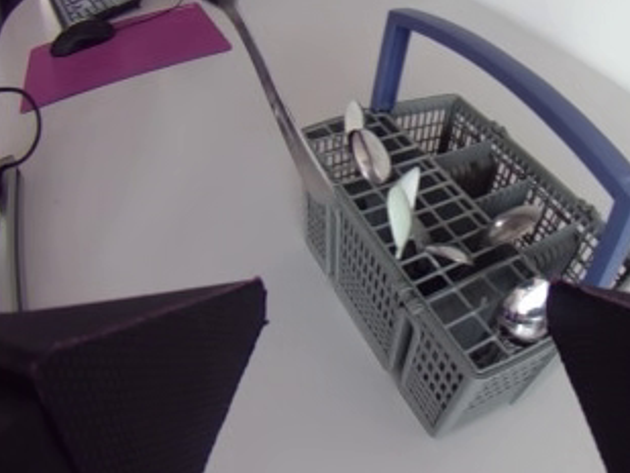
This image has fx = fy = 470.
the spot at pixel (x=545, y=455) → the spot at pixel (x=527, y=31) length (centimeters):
78
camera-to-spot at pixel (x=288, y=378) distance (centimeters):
33
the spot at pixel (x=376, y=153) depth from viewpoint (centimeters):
29
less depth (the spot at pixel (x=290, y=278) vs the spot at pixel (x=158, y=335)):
spot at pixel (x=158, y=335)
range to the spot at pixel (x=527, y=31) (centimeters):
77
